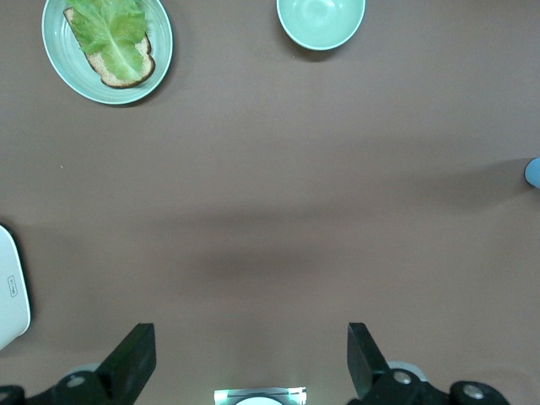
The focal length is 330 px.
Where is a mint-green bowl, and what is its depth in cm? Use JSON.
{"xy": [317, 24], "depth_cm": 53.0}
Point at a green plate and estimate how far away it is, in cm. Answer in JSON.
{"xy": [70, 63], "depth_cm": 52.4}
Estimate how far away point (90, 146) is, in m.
0.566
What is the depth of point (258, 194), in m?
0.600
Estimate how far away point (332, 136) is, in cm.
58.3
